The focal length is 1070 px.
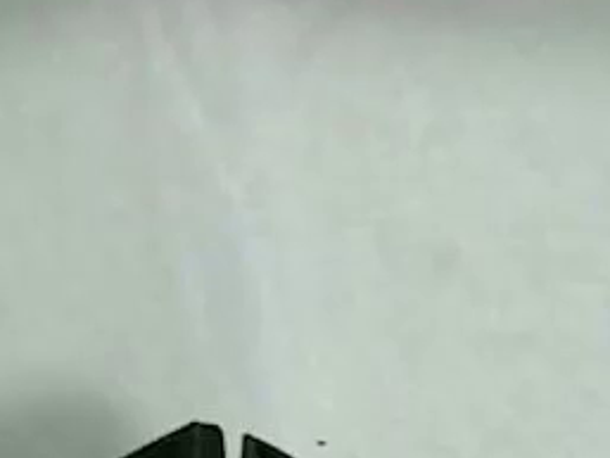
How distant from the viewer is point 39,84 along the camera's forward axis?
0.147m

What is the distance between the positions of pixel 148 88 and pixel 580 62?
0.215ft

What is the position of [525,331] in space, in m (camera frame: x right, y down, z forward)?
(0.032, 0.015, 0.154)

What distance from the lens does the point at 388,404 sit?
0.147 meters

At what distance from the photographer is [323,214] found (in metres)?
0.151

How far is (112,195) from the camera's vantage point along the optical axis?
0.146 m

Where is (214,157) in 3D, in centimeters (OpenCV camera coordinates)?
(-1.3, -1.0, 15.0)

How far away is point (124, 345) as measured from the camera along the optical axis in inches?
5.57

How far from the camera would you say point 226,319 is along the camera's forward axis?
145 mm

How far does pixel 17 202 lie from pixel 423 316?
0.058m

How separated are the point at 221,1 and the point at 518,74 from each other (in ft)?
0.149

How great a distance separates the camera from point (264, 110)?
15.3 cm

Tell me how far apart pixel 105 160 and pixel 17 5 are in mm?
24

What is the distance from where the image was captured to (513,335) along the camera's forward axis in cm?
15.4

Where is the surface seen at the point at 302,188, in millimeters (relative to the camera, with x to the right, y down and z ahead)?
(0, -6, 152)

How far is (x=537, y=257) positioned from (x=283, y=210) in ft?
0.125

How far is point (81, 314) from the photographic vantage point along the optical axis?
14.1 cm
